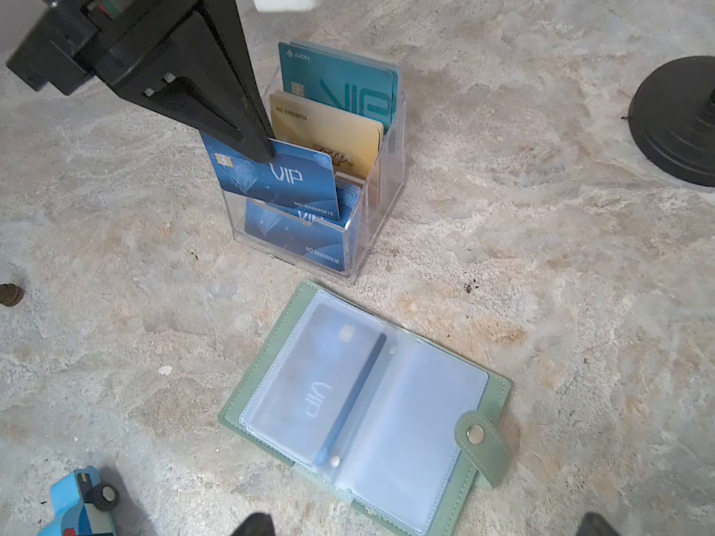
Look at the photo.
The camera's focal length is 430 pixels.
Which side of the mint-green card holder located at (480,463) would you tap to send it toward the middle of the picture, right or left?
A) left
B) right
B) right
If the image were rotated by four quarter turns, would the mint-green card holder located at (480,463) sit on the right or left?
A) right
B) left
A) right
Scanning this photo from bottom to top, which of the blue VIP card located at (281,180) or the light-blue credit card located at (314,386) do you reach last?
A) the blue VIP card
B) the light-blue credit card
A) the blue VIP card
